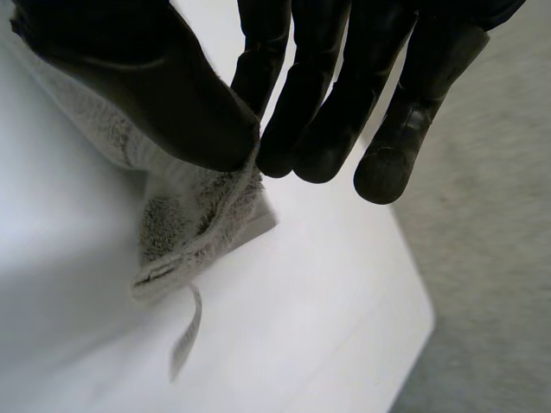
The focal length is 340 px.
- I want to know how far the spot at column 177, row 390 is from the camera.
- 31.0 cm
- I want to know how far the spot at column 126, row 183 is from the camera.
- 30.8 cm
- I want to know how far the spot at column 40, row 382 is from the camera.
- 24.0 cm
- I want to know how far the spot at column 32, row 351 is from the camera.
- 24.1 cm
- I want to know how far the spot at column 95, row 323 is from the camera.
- 27.0 cm
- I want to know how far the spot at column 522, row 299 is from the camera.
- 63.4 cm
